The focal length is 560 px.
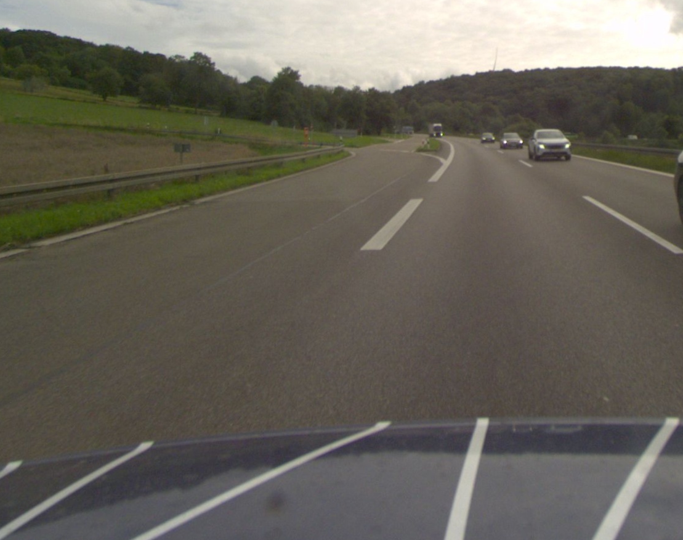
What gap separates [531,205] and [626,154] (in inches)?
569

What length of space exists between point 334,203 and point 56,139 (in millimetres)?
42778

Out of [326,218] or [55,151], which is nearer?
[326,218]

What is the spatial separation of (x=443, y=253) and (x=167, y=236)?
5095mm

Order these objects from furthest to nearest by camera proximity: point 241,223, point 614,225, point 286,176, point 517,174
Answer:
point 286,176 → point 517,174 → point 241,223 → point 614,225

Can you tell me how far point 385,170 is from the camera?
25.3 m

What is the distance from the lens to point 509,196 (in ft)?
44.7

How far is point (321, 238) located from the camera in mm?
9697

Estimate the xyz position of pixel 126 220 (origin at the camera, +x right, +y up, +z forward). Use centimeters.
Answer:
(-395, 107, 1234)

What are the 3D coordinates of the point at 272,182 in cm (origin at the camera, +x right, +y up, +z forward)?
(-221, 305, 2058)

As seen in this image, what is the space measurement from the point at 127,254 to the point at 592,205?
860cm

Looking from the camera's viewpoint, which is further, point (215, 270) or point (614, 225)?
point (614, 225)

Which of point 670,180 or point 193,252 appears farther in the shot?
point 193,252

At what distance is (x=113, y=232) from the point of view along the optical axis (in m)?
11.4

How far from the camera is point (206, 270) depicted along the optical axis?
316 inches

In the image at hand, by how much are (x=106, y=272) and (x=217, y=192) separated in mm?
8269

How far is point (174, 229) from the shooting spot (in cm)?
1137

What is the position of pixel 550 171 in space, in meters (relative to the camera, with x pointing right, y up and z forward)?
(8.16, 3.62, 20.61)

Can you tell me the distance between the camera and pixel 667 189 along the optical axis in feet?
26.0

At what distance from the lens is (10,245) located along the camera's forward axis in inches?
385

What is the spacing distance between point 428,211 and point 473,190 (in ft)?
13.3

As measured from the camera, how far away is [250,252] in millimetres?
8941

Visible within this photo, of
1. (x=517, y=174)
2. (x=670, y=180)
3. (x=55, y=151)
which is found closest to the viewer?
(x=670, y=180)
